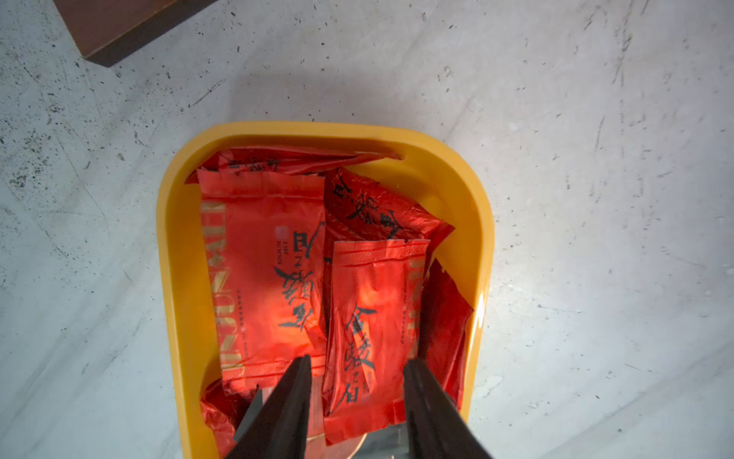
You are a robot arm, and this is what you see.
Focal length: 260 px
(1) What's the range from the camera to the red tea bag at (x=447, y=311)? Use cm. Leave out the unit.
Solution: 13.8
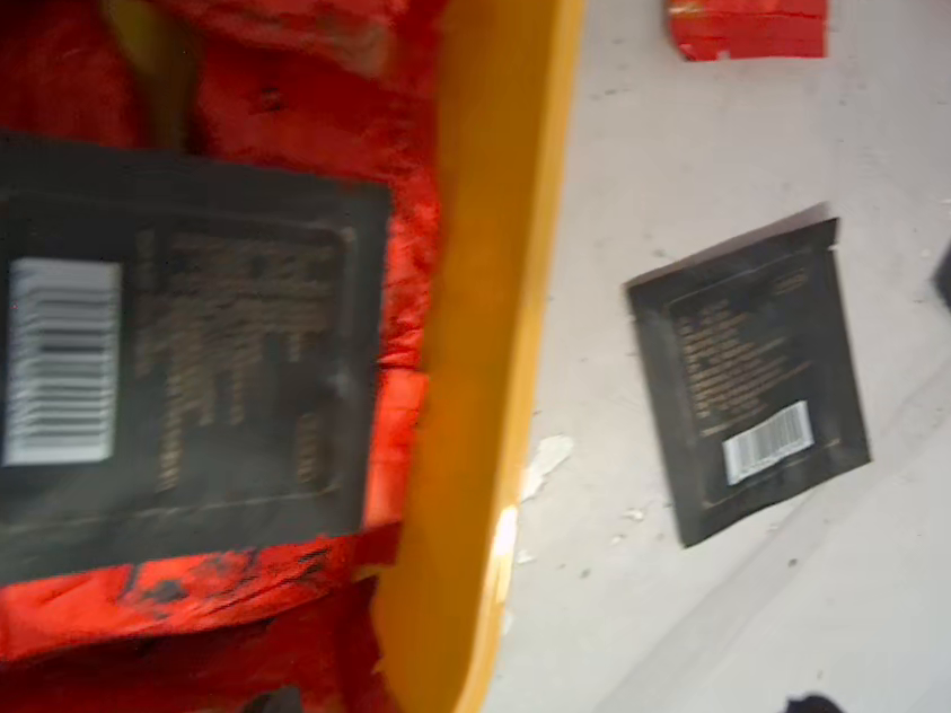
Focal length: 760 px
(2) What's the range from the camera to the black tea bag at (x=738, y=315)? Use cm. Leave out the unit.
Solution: 25.0
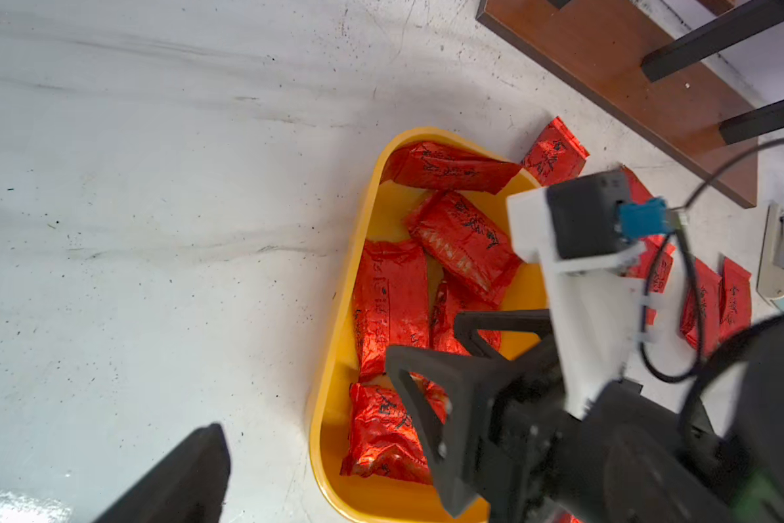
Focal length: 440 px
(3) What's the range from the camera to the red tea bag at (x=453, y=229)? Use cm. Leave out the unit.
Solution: 36.1
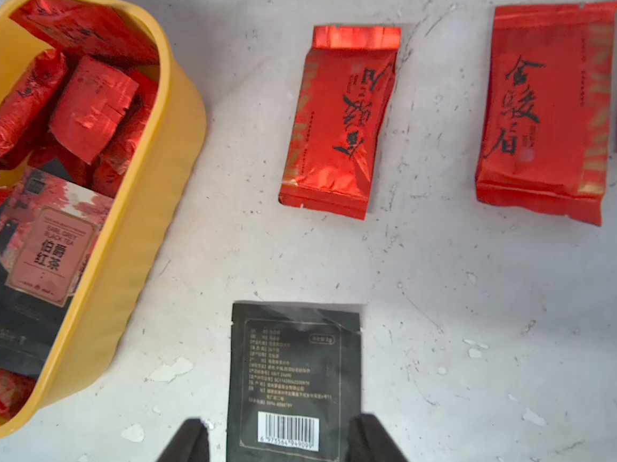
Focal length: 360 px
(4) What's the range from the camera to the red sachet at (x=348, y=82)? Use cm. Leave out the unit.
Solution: 20.9
